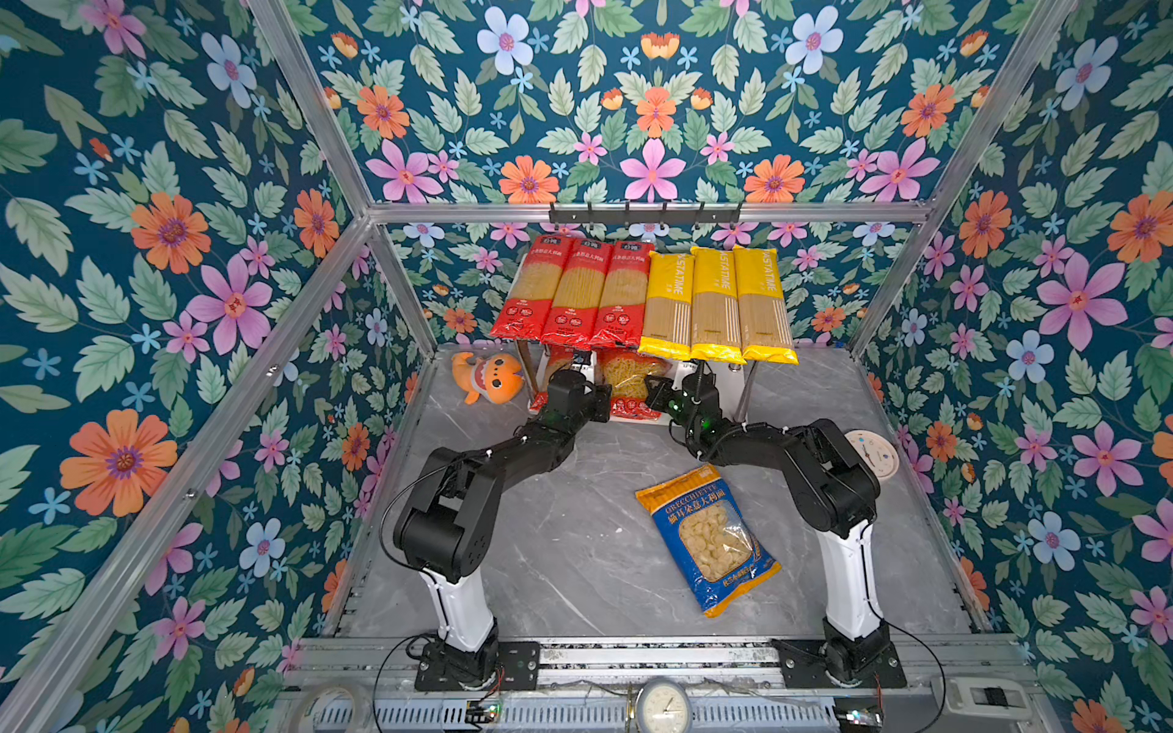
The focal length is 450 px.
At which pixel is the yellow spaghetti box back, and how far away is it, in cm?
(666, 331), 74.1 cm
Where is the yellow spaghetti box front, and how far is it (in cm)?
(715, 313), 76.6 cm
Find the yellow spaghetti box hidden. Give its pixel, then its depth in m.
(766, 337), 0.724 m
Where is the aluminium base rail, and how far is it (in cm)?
(737, 684), 74.3 cm
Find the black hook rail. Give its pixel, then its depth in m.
(627, 215), 0.934 m
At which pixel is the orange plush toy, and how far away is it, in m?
(498, 377), 1.051 m
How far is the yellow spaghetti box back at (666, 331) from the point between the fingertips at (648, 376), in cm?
27.3
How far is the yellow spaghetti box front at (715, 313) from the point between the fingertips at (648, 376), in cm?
27.9
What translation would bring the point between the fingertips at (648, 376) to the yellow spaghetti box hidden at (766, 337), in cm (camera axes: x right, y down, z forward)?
17.4, -5.6, -28.2
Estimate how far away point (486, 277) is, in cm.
109.7
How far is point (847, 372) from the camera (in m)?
1.179
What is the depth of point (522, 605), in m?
0.827
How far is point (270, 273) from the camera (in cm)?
72.7
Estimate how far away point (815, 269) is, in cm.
107.9
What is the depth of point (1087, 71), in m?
0.651
